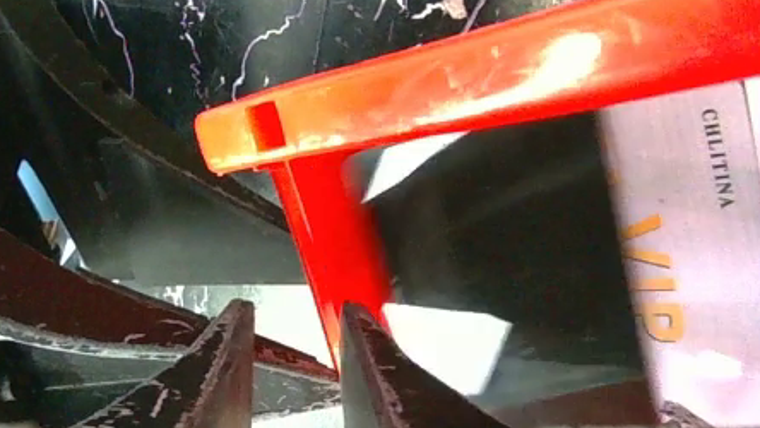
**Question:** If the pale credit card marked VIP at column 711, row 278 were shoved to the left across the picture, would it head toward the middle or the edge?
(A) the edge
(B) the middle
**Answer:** B

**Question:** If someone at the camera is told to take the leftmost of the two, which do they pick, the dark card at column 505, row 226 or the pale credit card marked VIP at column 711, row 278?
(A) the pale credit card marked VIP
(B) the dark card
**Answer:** B

